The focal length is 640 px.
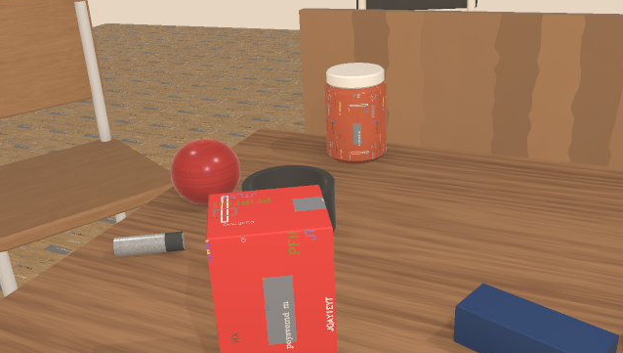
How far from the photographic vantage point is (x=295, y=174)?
66.6cm

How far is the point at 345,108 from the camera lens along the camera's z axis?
0.76 m

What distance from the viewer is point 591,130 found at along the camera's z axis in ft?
2.97

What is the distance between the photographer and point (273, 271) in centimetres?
37.9

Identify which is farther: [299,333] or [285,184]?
[285,184]

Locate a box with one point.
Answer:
(273, 294)

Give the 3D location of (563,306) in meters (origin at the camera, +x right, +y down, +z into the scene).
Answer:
(0.198, 0.102, 0.504)

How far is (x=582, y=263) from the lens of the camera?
56.0cm

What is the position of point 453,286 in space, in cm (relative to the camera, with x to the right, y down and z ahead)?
(11.9, 9.2, 53.5)

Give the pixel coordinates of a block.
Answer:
(536, 341)

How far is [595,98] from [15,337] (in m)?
0.77

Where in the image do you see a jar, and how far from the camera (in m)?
(355,112), 0.760 m

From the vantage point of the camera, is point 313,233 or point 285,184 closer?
point 313,233

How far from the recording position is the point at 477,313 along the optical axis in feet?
1.47

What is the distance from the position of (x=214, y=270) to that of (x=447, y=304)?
0.22 meters

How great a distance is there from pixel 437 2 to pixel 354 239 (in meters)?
1.84

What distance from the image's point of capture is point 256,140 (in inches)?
34.92

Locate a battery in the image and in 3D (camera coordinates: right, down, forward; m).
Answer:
[148, 243], at (-0.154, 0.064, 0.598)

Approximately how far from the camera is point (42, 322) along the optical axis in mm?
513

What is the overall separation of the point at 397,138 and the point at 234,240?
69.9cm
